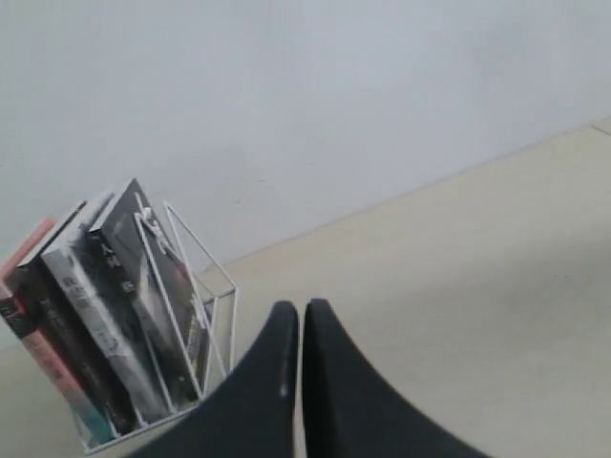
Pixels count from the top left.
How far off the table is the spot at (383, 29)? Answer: 0.229 m
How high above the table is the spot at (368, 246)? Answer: 0.000 m
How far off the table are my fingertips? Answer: 0.237 m
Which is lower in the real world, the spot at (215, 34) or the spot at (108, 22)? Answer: The spot at (215, 34)
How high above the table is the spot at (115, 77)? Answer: 0.307 m
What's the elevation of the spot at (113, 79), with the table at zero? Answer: 0.306 m
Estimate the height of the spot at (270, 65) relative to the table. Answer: 0.244 m
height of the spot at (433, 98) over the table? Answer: 0.120 m
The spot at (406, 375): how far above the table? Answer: 0.000 m
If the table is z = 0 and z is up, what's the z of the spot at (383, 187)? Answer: 0.025 m
